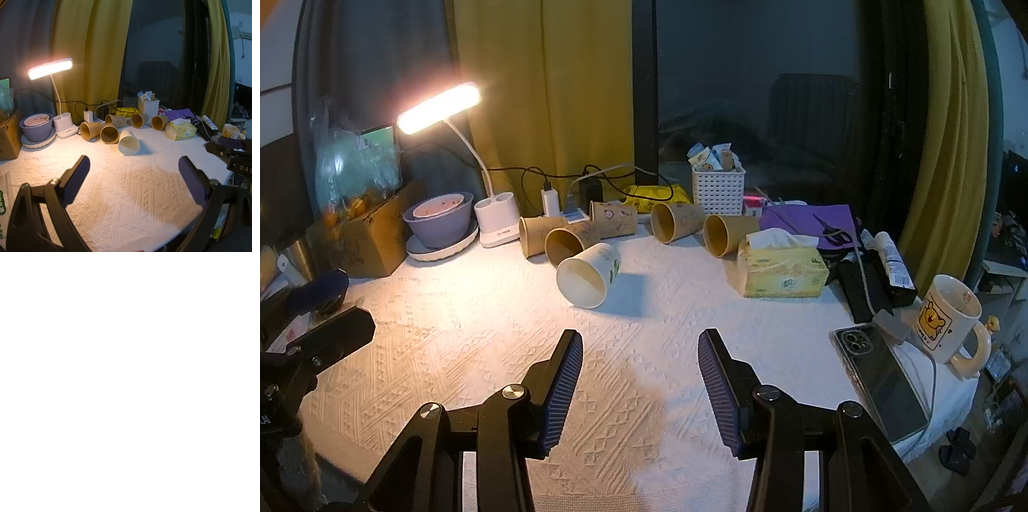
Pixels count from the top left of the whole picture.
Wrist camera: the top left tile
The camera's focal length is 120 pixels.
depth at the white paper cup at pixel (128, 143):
15 inches
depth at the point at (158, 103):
25 inches
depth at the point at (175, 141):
19 inches
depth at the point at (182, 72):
42 inches
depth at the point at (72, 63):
13 inches
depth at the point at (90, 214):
8 inches
